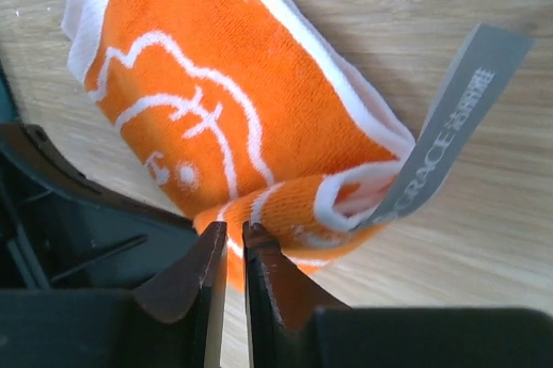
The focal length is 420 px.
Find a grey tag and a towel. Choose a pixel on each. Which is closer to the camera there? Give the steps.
Grey tag: pixel (480, 70), depth: about 12.1 cm
Towel: pixel (255, 126), depth: about 18.2 cm
Depths: 12.1 < 18.2
Answer: grey tag
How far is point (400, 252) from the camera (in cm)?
16.9
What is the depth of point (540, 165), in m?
0.124
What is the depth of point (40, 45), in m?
0.345
